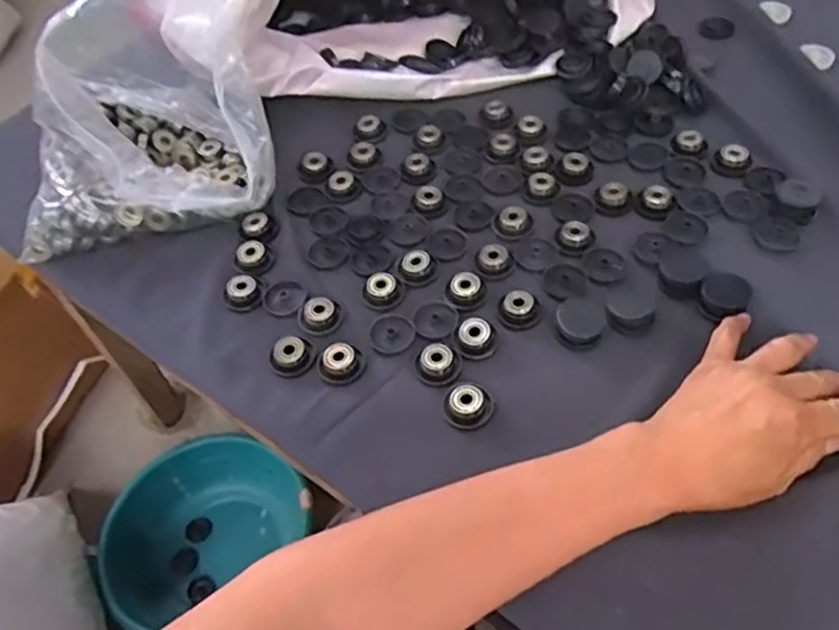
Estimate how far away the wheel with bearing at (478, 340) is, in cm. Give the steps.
Edge pixels: (475, 316), (475, 358)
True size ≈ 2.9 cm
Size in the image = 358 − 316 = 42 px
Focal length ≈ 690 px
Distance = focal length × true size / size in the image = 690 × 2.9 / 42 = 47.6 cm
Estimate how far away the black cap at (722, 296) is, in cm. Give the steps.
Edge pixels: (699, 295), (752, 295)
True size ≈ 3.7 cm
Size in the image = 752 − 699 = 53 px
Distance = focal length × true size / size in the image = 690 × 3.7 / 53 = 48.2 cm
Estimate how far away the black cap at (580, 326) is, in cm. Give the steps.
Edge pixels: (555, 322), (606, 322)
True size ≈ 3.6 cm
Size in the image = 606 − 555 = 51 px
Distance = focal length × true size / size in the image = 690 × 3.6 / 51 = 48.7 cm
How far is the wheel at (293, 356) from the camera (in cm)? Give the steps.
Edge pixels: (269, 356), (312, 356)
True size ≈ 3.1 cm
Size in the image = 312 − 269 = 43 px
Distance = focal length × true size / size in the image = 690 × 3.1 / 43 = 49.7 cm
